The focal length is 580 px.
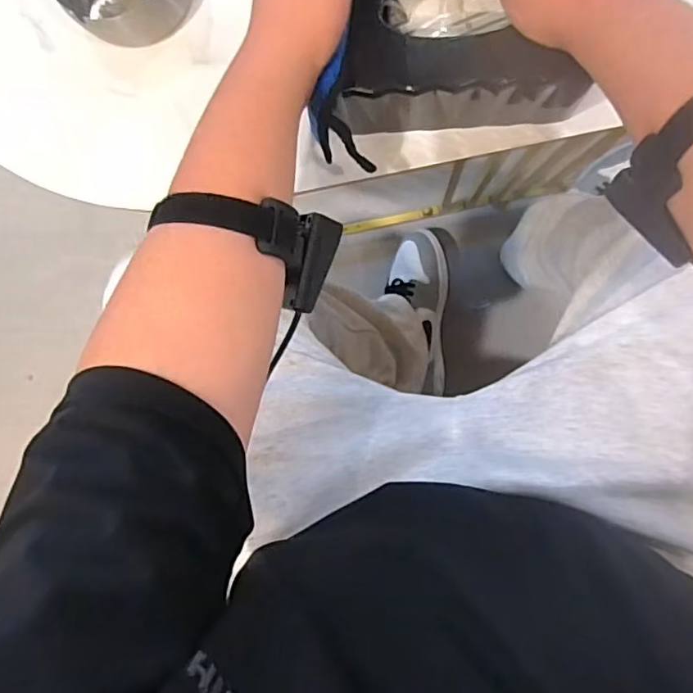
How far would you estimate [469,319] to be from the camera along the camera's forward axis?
101.1 centimetres

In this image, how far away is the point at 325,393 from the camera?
1.636ft

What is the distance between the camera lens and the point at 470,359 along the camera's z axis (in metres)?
1.02

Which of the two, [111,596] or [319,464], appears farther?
[319,464]

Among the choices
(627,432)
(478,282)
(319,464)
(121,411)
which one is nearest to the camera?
(121,411)

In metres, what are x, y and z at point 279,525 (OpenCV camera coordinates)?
(-0.051, 0.138, 0.457)

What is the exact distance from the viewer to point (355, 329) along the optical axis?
0.78m

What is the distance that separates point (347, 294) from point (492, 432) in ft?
1.25

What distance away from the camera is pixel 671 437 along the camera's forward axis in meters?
0.41

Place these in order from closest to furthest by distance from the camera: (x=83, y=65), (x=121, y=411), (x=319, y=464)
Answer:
1. (x=121, y=411)
2. (x=319, y=464)
3. (x=83, y=65)

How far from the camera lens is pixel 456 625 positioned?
29.0 cm

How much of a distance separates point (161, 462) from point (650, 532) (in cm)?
31.9

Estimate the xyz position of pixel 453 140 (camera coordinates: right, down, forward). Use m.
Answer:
(0.091, -0.176, 0.482)

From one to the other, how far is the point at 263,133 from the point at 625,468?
0.33m

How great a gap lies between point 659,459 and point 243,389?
0.29 m

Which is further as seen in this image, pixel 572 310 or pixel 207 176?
pixel 572 310

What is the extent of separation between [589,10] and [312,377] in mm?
339

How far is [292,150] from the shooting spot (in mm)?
381

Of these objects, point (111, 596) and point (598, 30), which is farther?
point (598, 30)

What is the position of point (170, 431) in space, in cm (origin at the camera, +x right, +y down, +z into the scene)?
(-8.6, 4.1, 28.8)

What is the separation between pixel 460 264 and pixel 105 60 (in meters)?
0.65

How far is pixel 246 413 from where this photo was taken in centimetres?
34.4

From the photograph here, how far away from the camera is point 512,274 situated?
92.6 cm
